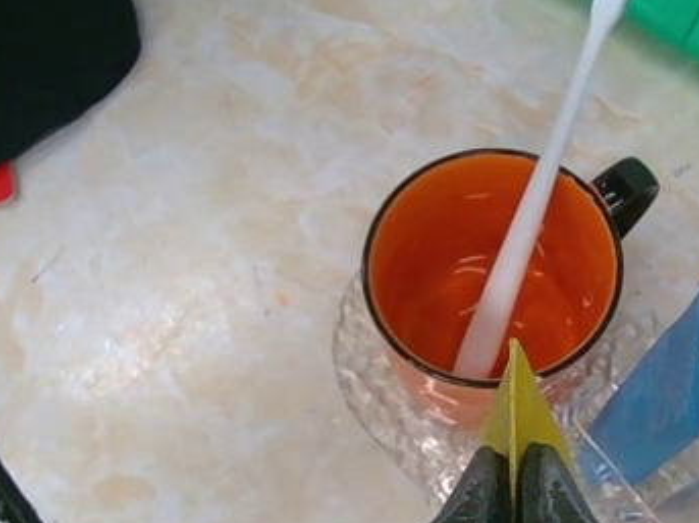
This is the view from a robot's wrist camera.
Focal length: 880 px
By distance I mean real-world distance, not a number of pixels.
Pixel 145,25 lies at a distance from pixel 174,235 of about 11.3 cm.
Seen from the camera, pixel 282,426 lies at a depth of 37.5 cm.
Of pixel 329,473 and pixel 145,25, nearest the camera position is pixel 329,473.
Pixel 282,426 and pixel 642,324 are 16.0 cm apart.
The straight-line distance between pixel 153,391 and pixel 329,473 is 8.1 cm.
The range from the camera to pixel 463,88 is 43.0 cm.
The distance from the camera to pixel 153,391 is 38.7 cm.
